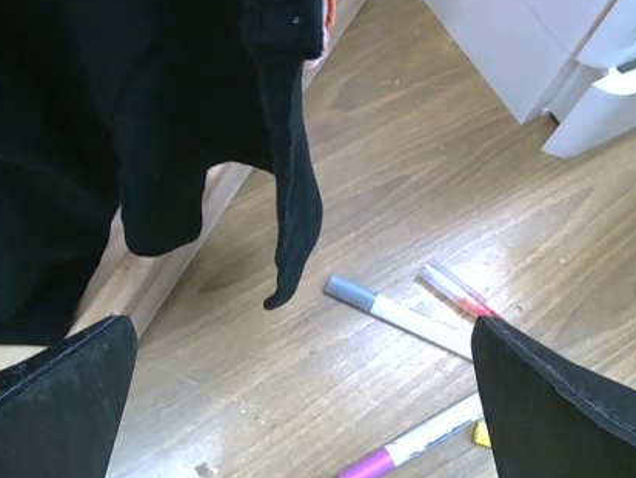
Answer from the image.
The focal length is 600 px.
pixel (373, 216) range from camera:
39.2cm.
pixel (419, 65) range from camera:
44.1cm.
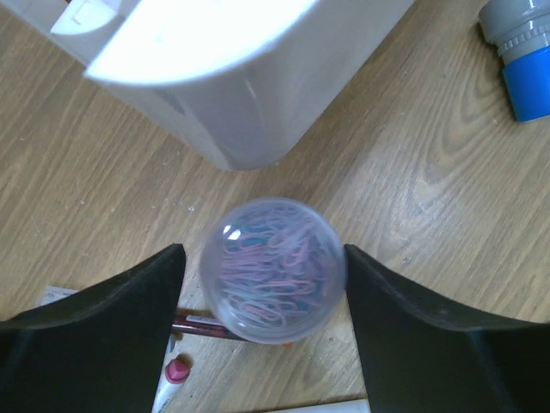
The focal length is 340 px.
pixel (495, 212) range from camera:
18.2cm.
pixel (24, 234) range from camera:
19.4cm.
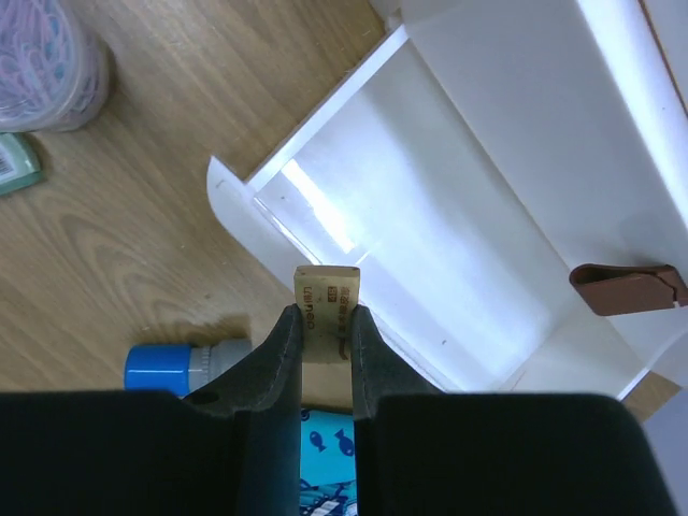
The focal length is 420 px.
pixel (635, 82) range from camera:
9.9cm.
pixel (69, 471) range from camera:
3.0cm.
